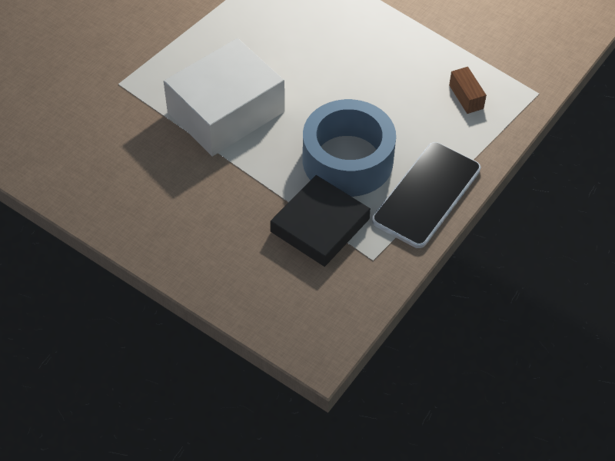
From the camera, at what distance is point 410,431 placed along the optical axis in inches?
86.64

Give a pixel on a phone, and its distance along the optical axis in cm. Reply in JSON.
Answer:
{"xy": [426, 194], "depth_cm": 137.5}

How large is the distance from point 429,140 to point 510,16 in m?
0.24

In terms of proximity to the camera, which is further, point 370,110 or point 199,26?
point 199,26

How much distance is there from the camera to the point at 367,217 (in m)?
1.35

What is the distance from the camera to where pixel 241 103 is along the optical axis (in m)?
1.39

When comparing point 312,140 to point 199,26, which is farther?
point 199,26

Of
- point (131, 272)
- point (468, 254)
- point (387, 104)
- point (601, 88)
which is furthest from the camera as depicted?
point (601, 88)

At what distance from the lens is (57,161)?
55.51 inches

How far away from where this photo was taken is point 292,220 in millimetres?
1335

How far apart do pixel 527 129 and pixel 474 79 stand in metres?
0.09

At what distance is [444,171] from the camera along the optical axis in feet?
4.58

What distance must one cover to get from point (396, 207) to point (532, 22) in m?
0.36

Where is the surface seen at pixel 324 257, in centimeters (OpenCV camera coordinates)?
(1.8, 2.9, 131.0)

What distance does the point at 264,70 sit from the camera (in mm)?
1419

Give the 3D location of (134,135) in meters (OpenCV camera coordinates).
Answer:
(-0.206, -0.114, 1.434)

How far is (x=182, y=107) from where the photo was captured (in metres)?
1.41

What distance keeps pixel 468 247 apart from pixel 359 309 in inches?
46.37
